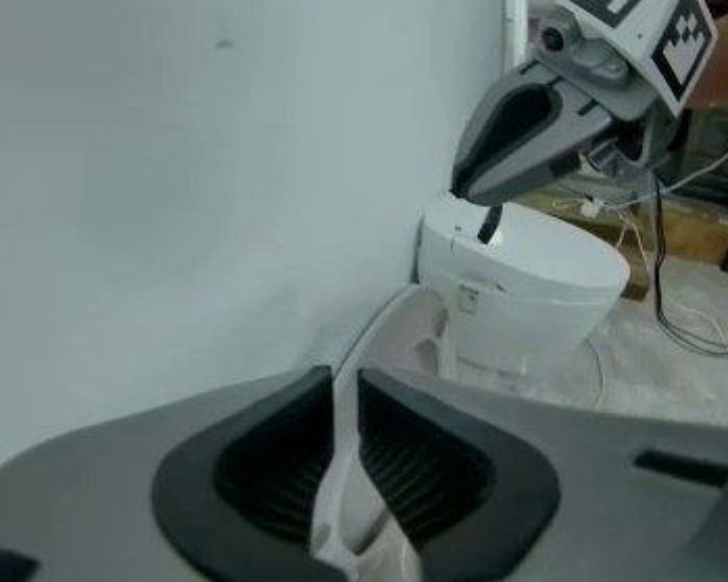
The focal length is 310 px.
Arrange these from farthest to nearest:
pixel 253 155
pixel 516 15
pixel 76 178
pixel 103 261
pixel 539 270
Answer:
pixel 516 15 → pixel 539 270 → pixel 253 155 → pixel 103 261 → pixel 76 178

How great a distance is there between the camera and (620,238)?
1.341 meters

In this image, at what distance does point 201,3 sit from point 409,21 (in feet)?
1.965

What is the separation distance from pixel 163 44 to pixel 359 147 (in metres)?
0.405

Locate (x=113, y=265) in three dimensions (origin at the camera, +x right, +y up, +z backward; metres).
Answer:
(-0.239, 0.013, -0.253)

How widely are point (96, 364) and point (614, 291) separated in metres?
1.093

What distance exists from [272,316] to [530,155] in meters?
0.424

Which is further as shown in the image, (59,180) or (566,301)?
(566,301)

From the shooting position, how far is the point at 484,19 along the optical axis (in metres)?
1.271

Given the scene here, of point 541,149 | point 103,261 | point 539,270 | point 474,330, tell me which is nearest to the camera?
point 541,149

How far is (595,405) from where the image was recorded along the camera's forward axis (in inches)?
36.80

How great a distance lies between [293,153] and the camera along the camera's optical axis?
415 millimetres

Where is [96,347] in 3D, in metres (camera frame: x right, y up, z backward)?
(-0.262, -0.069, -0.260)

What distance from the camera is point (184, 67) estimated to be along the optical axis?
0.776 ft

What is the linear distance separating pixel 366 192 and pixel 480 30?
1388 mm

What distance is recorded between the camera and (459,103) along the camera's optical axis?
3.693ft

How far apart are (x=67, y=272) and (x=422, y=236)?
2.965 feet

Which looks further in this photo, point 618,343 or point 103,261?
point 618,343

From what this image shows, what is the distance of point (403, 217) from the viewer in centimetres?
86.4

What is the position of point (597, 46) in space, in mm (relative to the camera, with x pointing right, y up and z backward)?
(149, 140, -131)

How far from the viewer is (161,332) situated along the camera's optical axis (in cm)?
32.4

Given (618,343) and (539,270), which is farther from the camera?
(618,343)

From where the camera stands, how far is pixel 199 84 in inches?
10.14
